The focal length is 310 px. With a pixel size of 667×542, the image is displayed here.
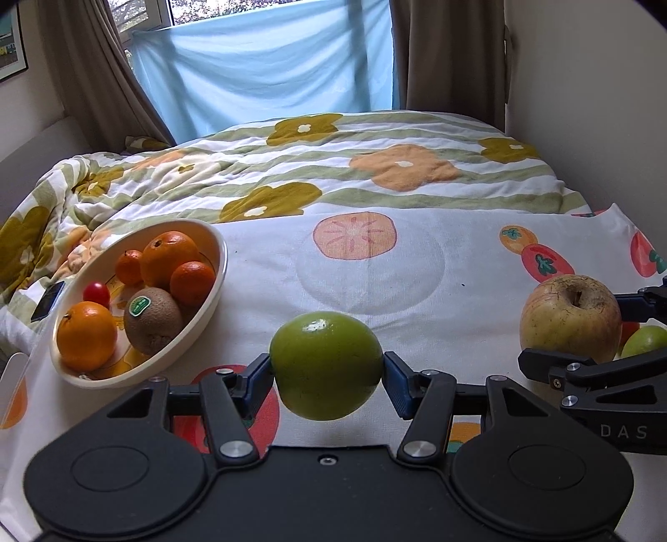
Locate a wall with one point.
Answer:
(592,84)

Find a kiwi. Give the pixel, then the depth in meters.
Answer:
(154, 319), 0.194 meters

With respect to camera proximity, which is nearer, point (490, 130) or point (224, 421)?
point (224, 421)

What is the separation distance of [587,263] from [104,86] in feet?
6.265

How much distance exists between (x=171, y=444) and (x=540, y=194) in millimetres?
815

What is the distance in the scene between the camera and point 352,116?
102.8cm

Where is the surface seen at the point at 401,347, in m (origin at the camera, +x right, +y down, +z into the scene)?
(0.050, 0.040, 0.208)

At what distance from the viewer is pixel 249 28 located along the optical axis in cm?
102.5

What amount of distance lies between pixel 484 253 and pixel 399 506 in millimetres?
264

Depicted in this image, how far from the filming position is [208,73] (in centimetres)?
117.0

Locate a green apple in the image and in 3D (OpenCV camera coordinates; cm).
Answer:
(325, 365), at (-0.1, 3.1, 12.5)

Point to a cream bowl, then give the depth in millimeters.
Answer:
(209, 304), 207 millimeters

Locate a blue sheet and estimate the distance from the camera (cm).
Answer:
(267, 63), 116.5 cm

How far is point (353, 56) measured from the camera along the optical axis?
1.157 meters

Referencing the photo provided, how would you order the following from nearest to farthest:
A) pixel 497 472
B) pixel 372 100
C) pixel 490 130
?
pixel 497 472
pixel 490 130
pixel 372 100

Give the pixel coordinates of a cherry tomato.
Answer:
(96, 292)

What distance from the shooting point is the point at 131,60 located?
3.364 ft

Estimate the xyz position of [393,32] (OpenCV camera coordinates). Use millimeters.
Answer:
(288, -1134, 1002)

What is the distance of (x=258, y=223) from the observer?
0.333 m

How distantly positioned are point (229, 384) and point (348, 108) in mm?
1549

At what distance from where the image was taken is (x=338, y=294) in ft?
0.811

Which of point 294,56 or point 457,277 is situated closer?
point 457,277

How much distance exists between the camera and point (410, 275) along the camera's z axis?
0.252m
